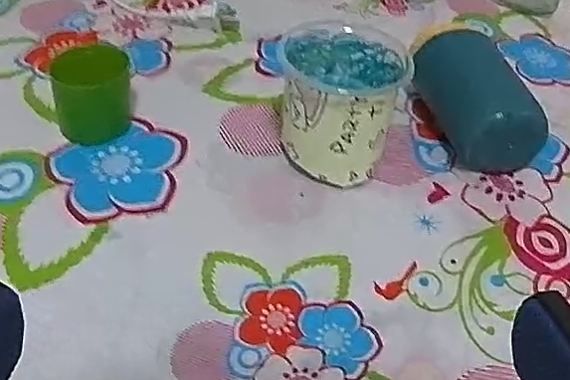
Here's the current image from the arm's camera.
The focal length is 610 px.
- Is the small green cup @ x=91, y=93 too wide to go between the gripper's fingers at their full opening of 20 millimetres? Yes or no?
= yes
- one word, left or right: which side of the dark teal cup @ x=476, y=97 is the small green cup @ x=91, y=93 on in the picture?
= left
